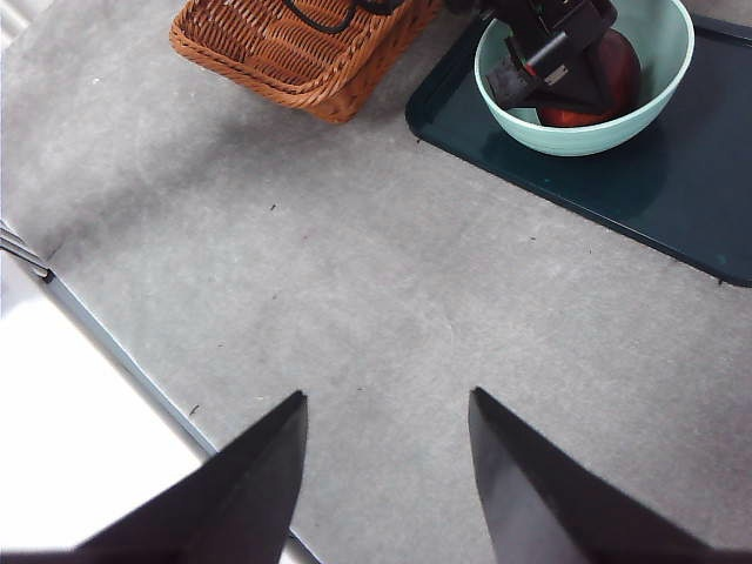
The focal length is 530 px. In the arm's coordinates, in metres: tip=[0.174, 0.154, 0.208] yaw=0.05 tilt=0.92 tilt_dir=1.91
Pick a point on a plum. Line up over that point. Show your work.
Plum: at (610, 71)
Where the gripper would land: (506, 500)
Gap right in the image: about 0.087 m
Gap up in the image: about 0.213 m
Image right, in the arm's axes = (cos(yaw), sin(yaw)) = (cos(0.05), sin(0.05)) = (0.999, 0.050)
Image up, in the arm's axes = (-sin(yaw), cos(yaw)) = (-0.050, 0.999)
Move = gap right * image right + gap up * image up = 0.087 * (0.999, 0.050) + 0.213 * (-0.050, 0.999) = (0.076, 0.217) m
New position = tip + move = (0.174, 0.154) + (0.076, 0.217) = (0.250, 0.371) m
Length of the move = sqrt(0.076^2 + 0.217^2) = 0.230 m
Lined up before moving (within 0.02 m)? 0.230 >= 0.02, so no
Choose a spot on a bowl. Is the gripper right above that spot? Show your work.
Bowl: at (588, 128)
Where the gripper would land: (506, 500)
Gap right in the image: about 0.069 m
Gap up in the image: about 0.175 m
Image right, in the arm's axes = (cos(yaw), sin(yaw)) = (cos(0.05), sin(0.05)) = (0.999, 0.050)
Image up, in the arm's axes = (-sin(yaw), cos(yaw)) = (-0.050, 0.999)
Move = gap right * image right + gap up * image up = 0.069 * (0.999, 0.050) + 0.175 * (-0.050, 0.999) = (0.060, 0.178) m
New position = tip + move = (0.174, 0.154) + (0.060, 0.178) = (0.234, 0.332) m
Length of the move = sqrt(0.060^2 + 0.178^2) = 0.188 m
Lined up (within 0.02 m)? 0.188 >= 0.02, so no
